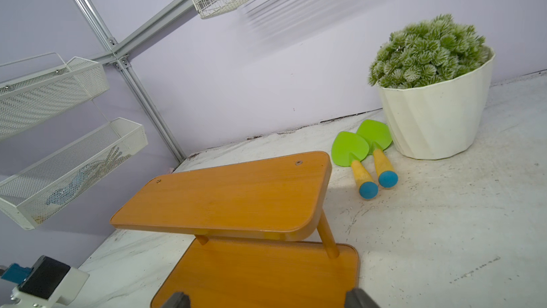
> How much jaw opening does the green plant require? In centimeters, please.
around 8.7 cm
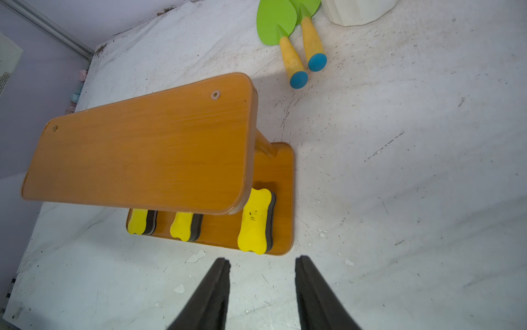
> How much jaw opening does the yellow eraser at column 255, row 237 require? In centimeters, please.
around 3.7 cm
